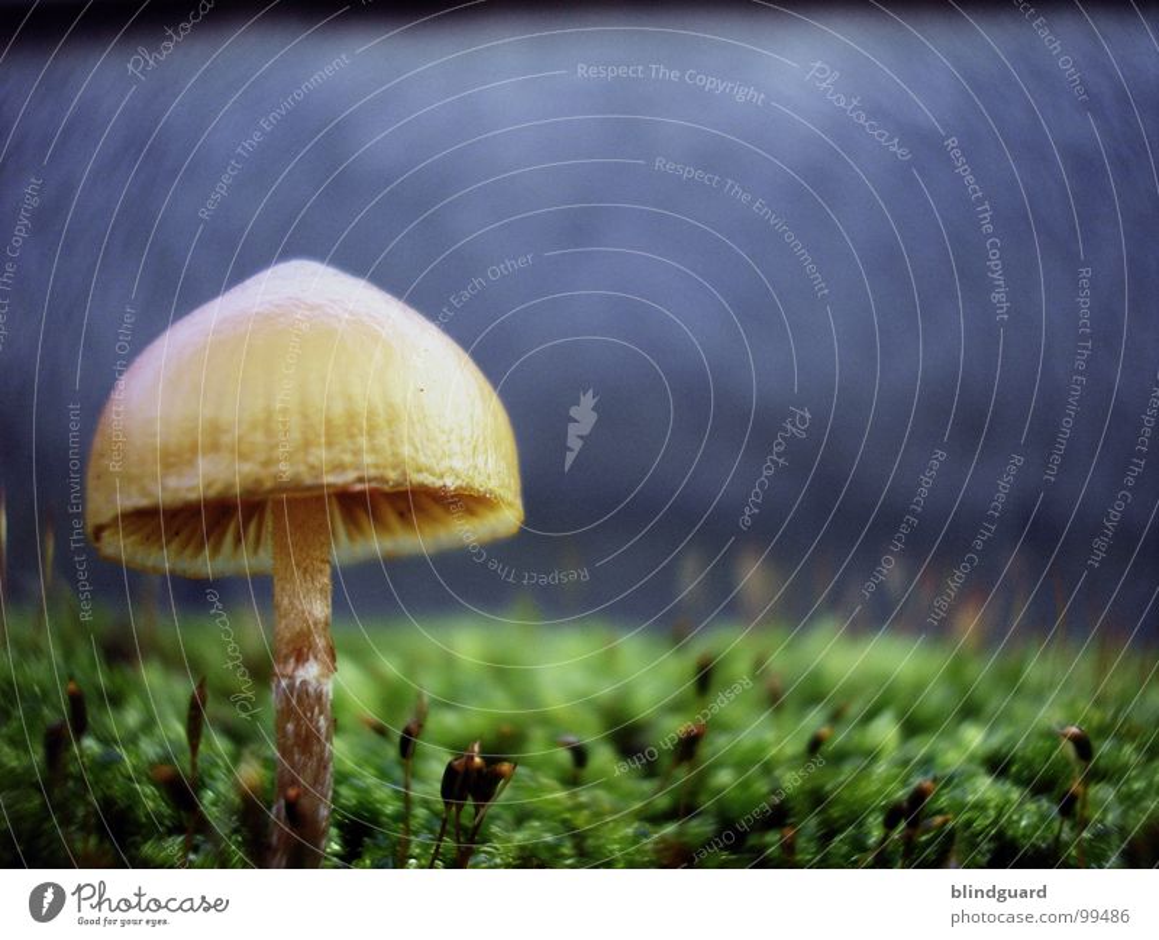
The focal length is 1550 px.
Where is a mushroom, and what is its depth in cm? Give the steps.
Position in the image: (300, 474)
Opposite edges: (270, 861), (318, 265)
Size in the image = √((318 - 270)² + (861 - 265)²) = 598 px
Physical size ≈ 2.9 cm
Distance from the camera = focal length · physical size / size in the image = 1550 · 2.9 / 598 = 7.5 cm
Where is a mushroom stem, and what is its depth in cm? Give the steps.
Position in the image: (302, 680)
Opposite edges: (302, 497), (302, 865)
Size in the image = 865 - 497 = 368 px
Physical size ≈ 1.9 cm
Distance from the camera = focal length · physical size / size in the image = 1550 · 1.9 / 368 = 8.0 cm
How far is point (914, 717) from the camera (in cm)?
8.4
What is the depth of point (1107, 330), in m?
0.086
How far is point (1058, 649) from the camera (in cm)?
8.5
